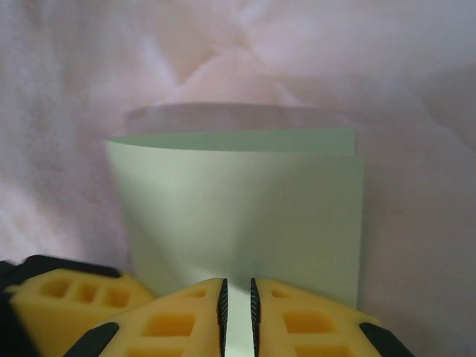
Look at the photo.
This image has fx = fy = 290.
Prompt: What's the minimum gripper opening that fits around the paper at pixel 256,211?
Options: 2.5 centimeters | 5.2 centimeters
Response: 5.2 centimeters

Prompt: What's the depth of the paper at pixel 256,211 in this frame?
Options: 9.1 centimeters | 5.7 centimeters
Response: 9.1 centimeters

